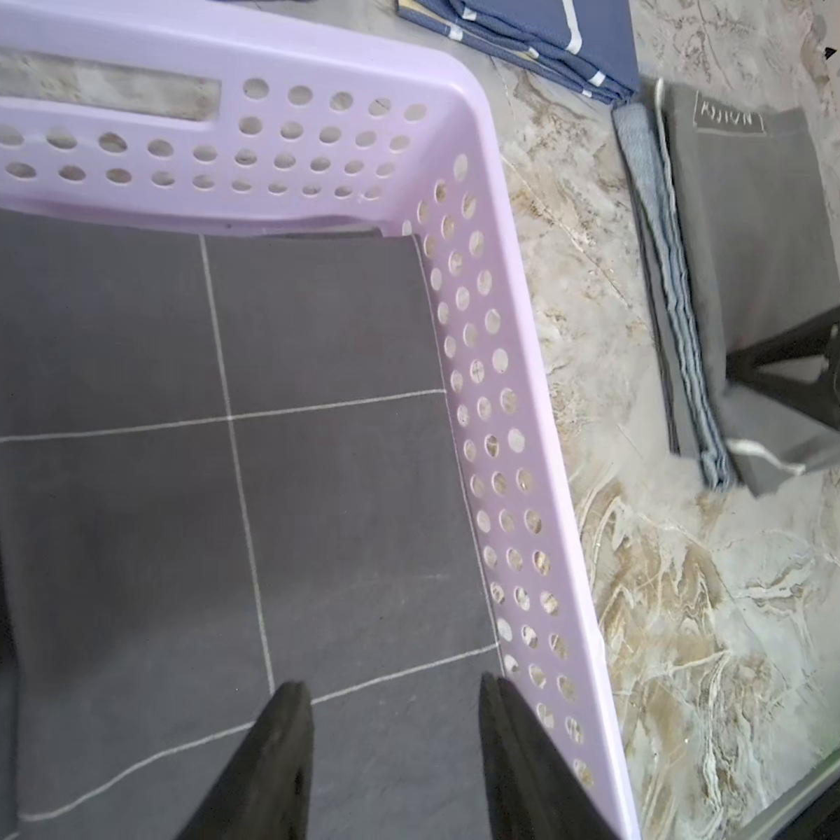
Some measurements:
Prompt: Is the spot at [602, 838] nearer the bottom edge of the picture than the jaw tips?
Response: yes

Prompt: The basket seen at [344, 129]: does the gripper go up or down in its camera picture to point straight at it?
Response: up

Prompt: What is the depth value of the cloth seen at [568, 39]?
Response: ~29.4 cm

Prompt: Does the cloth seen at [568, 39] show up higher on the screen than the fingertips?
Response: yes

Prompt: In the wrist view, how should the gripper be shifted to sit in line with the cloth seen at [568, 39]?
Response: 10.5 cm to the right, then 16.0 cm up

